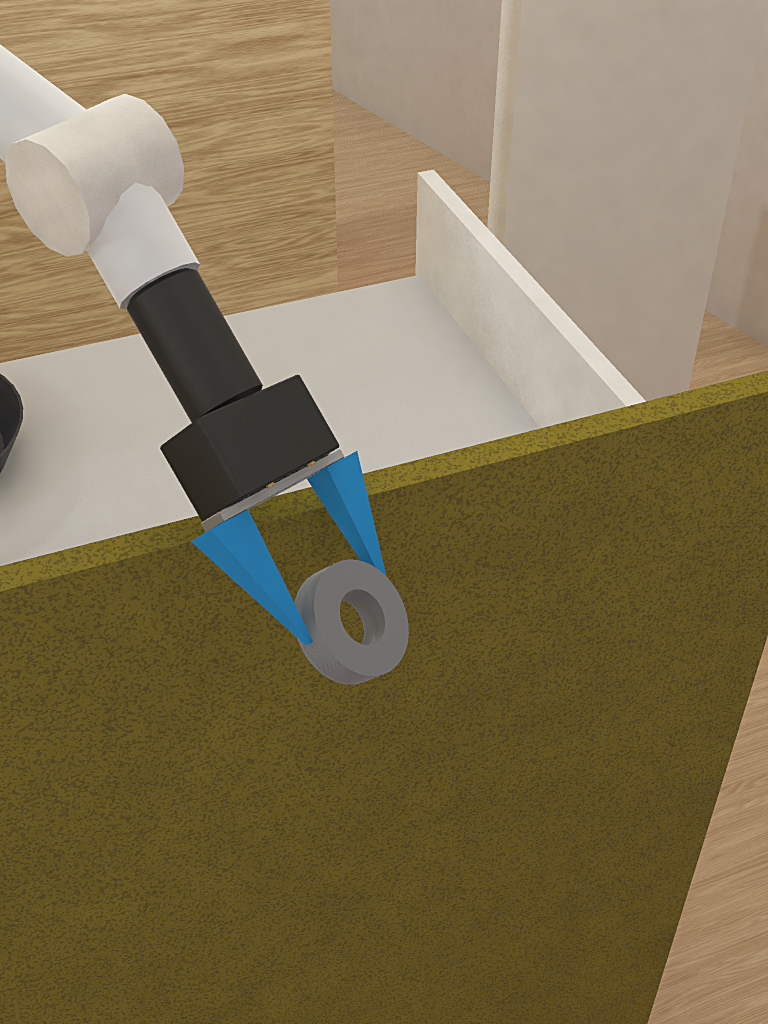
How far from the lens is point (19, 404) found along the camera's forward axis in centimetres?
123.3

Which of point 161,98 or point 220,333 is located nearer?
point 220,333

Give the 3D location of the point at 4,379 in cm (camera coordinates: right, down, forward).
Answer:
(-38.8, -13.5, 126.4)

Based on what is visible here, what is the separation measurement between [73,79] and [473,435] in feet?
2.395

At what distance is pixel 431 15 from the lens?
10.836 feet

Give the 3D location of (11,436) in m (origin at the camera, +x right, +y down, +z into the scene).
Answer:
(-0.370, -0.075, 1.227)

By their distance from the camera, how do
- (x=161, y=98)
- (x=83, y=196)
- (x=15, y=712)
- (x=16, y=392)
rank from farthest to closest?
(x=161, y=98), (x=16, y=392), (x=15, y=712), (x=83, y=196)

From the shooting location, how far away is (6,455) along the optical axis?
1.193 metres

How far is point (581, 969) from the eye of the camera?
129.3 cm

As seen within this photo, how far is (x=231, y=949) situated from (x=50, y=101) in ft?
2.205

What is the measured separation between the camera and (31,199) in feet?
2.188

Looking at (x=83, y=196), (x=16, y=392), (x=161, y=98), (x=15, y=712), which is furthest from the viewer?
(x=161, y=98)

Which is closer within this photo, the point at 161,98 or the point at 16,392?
the point at 16,392

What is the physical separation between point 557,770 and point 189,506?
16.93 inches

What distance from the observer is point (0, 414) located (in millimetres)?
1268

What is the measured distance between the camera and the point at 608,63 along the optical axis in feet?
5.454

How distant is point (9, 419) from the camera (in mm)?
1250

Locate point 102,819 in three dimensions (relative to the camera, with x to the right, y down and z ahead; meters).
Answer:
(-0.190, 0.208, 0.836)

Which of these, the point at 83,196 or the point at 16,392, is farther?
the point at 16,392

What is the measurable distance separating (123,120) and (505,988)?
37.26 inches

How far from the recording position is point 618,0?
1608mm

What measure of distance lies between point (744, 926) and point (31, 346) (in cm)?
130.4

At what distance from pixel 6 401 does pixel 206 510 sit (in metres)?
0.674
